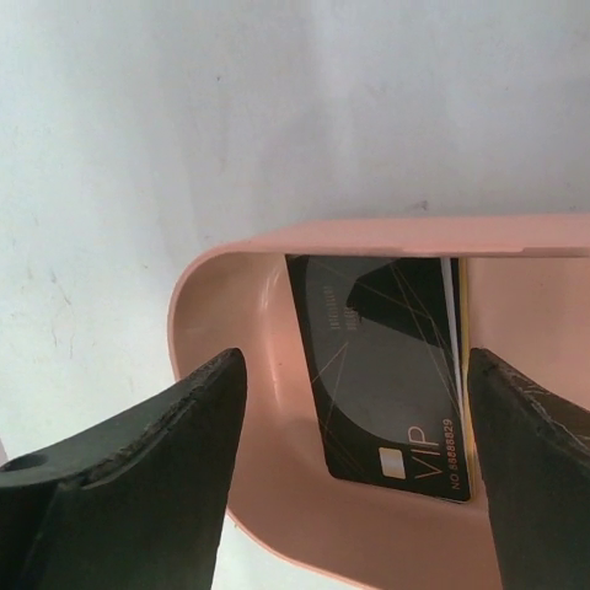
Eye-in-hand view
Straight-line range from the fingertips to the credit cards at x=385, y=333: 1.8cm.
